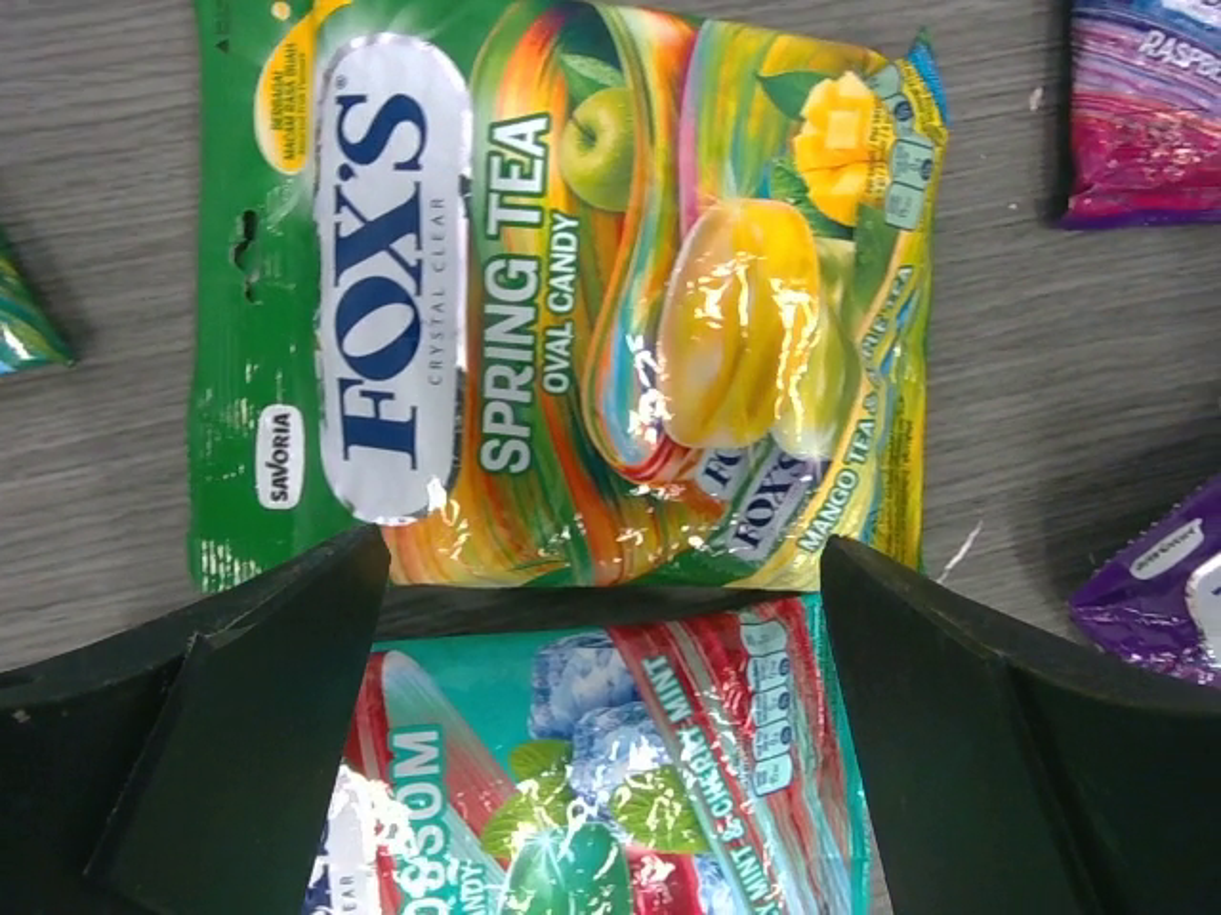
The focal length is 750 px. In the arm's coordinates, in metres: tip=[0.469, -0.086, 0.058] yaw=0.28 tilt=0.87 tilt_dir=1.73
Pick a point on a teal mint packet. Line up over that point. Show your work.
Teal mint packet: pixel (611, 763)
Spot straight below the gripper: (591, 537)
Gap right in the image ≈ 0.005 m
Gap up in the image ≈ -0.050 m
Image right, in the arm's axes = (cos(yaw), sin(yaw)) = (cos(0.28), sin(0.28)) = (0.961, 0.276)
Image up, in the arm's axes = (-sin(yaw), cos(yaw)) = (-0.276, 0.961)
Move = gap right · image right + gap up · image up = 0.005 · (0.961, 0.276) + (-0.050) · (-0.276, 0.961) = (0.019, -0.047) m
Target = tip + move = (0.469, -0.086) + (0.019, -0.047) = (0.488, -0.133) m
Distance to move = √(0.019² + (-0.047)²) = 0.051 m
Already lined up (within 0.02 m)? 0.051 ≥ 0.02, so no
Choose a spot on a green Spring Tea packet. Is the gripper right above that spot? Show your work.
Green Spring Tea packet: pixel (573, 305)
Spot straight below the gripper: (591, 537)
Gap right in the image ≈ -0.005 m
Gap up in the image ≈ 0.048 m
Image right, in the arm's axes = (cos(yaw), sin(yaw)) = (cos(0.28), sin(0.28)) = (0.961, 0.276)
Image up, in the arm's axes = (-sin(yaw), cos(yaw)) = (-0.276, 0.961)
Move = gap right · image right + gap up · image up = -0.005 · (0.961, 0.276) + 0.048 · (-0.276, 0.961) = (-0.018, 0.045) m
Target = tip + move = (0.469, -0.086) + (-0.018, 0.045) = (0.451, -0.041) m
Distance to move = √((-0.018)² + 0.045²) = 0.048 m
Lined up (within 0.02 m)? 0.048 ≥ 0.02, so no
